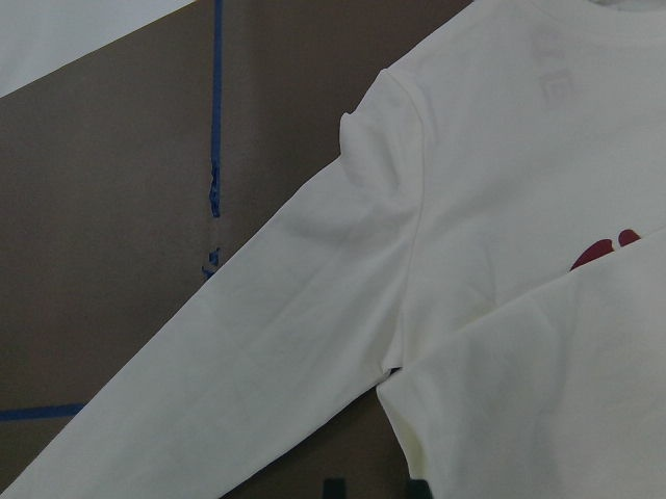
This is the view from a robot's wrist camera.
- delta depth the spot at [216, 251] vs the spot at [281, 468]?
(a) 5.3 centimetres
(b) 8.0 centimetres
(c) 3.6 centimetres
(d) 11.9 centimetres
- (b)
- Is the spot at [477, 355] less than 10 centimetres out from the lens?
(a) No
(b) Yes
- (a)
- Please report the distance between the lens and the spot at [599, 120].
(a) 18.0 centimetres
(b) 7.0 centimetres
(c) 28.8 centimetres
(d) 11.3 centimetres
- (c)
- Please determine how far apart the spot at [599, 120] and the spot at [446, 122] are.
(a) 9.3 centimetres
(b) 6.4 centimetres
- (a)
